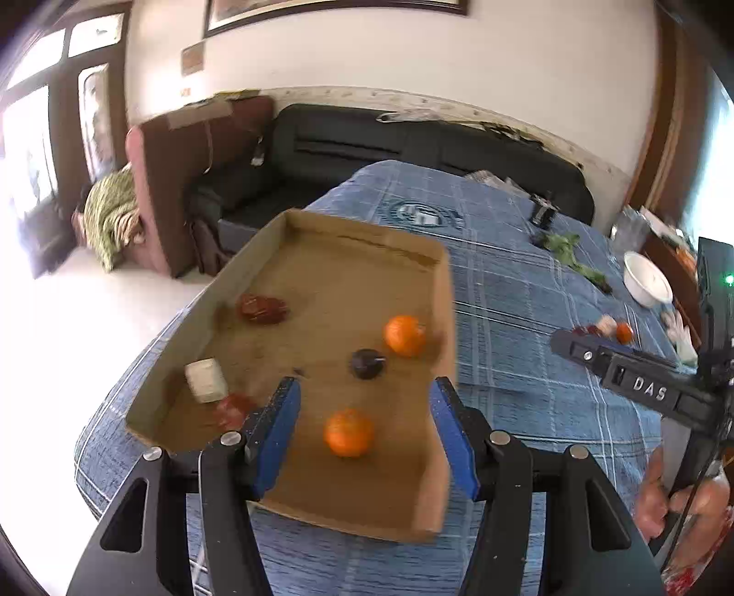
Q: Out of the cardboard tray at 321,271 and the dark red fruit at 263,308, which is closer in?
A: The dark red fruit, it seems.
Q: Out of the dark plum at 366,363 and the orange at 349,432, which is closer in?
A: The orange, it seems.
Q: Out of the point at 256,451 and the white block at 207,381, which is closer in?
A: The point at 256,451, it seems.
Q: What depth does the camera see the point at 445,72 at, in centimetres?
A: The point at 445,72 sits about 108.9cm away.
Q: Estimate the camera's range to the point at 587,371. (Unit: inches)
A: The camera is 9.8in from the point at 587,371.
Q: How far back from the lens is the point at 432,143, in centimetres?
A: Around 118.4cm.
